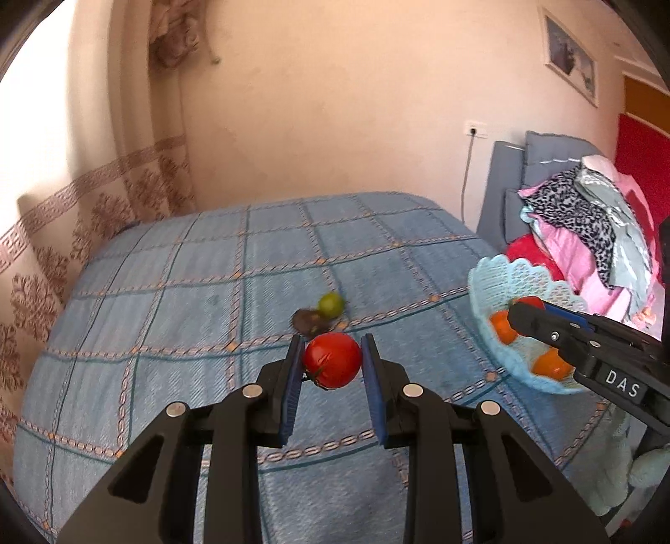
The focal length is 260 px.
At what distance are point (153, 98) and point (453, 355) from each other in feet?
4.218

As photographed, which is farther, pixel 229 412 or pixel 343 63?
pixel 343 63

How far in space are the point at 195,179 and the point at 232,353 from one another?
3.702ft

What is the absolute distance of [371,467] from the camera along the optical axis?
0.162 m

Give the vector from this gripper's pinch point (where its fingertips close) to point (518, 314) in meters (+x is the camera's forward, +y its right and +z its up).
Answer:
(0.002, 0.120, 0.010)

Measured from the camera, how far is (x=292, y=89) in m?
0.921

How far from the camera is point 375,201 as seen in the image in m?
0.576

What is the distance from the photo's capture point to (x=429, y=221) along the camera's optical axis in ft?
1.600

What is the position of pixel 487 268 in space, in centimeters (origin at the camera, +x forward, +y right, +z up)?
(28.1, 19.6, 0.9)

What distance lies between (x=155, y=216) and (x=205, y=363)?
0.734 metres

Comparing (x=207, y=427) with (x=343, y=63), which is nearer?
(x=207, y=427)

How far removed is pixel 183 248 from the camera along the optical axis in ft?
1.344

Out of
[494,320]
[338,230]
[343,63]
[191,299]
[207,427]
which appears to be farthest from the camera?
[343,63]

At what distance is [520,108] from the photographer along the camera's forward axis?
106.7 cm

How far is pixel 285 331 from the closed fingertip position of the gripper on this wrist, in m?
0.162

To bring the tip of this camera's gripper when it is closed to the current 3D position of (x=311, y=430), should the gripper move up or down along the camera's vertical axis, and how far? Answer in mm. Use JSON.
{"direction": "down", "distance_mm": 98}

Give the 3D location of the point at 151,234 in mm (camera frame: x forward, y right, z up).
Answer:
(465, -402, 92)

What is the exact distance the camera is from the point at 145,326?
0.865ft

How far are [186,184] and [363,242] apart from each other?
1.017 metres

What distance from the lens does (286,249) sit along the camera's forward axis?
41.2cm

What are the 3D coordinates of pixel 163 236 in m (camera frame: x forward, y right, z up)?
(0.448, -0.351, 0.081)

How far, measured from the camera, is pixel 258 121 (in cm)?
97.9

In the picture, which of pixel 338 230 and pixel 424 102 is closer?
pixel 338 230

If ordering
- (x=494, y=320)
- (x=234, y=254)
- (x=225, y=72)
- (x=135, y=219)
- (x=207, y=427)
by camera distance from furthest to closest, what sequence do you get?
(x=225, y=72) → (x=135, y=219) → (x=234, y=254) → (x=494, y=320) → (x=207, y=427)

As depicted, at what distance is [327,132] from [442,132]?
64.1 centimetres

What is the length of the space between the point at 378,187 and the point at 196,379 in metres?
1.273

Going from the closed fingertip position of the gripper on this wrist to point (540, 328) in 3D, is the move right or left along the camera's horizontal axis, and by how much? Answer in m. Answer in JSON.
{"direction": "right", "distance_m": 0.124}
